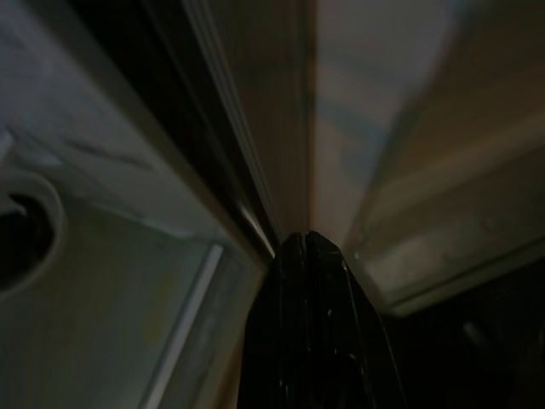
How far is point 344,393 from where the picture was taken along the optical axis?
6.2cm

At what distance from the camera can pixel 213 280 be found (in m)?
0.711

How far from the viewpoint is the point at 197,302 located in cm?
68.2

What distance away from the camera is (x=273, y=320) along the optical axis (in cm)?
7.2

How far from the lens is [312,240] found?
3.78 inches

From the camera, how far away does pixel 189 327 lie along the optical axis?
2.149 feet

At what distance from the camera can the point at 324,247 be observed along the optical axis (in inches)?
3.62

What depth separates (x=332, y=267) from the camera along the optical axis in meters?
0.082

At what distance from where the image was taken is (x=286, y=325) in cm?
7.1
